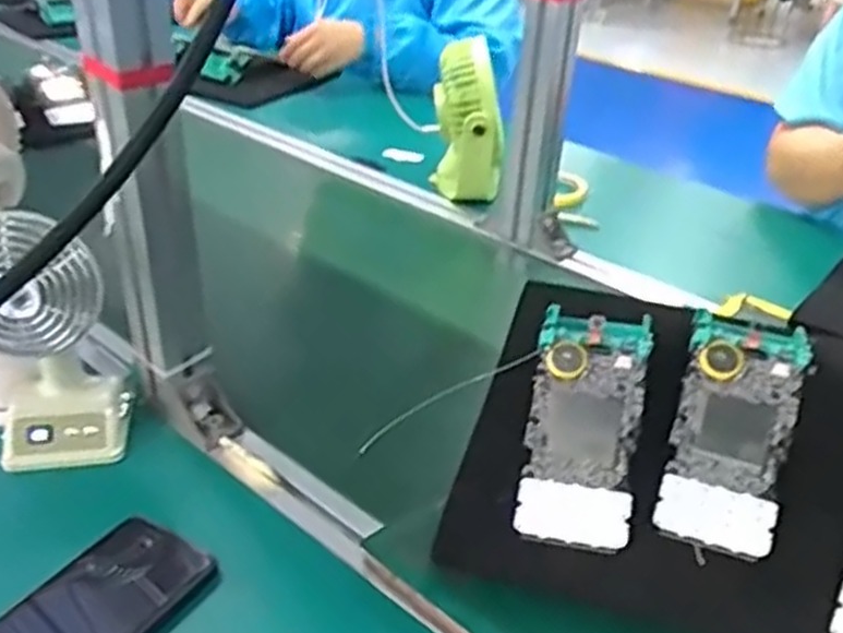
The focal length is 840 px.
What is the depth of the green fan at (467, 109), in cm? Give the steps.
Edge pixels: (471, 37), (465, 202)
True size ≈ 19.2 cm
Apparent size = sqrt((471 - 465)^2 + (202 - 37)^2) = 165 px
Distance = focal length * true size / apparent size = 840 * 19.2 / 165 = 97.7 cm
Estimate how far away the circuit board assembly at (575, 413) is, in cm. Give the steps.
Edge pixels: (598, 314), (569, 546)
True size ≈ 14.6 cm
Apparent size = sqrt((598 - 569)^2 + (546 - 314)^2) = 234 px
Distance = focal length * true size / apparent size = 840 * 14.6 / 234 = 52.4 cm
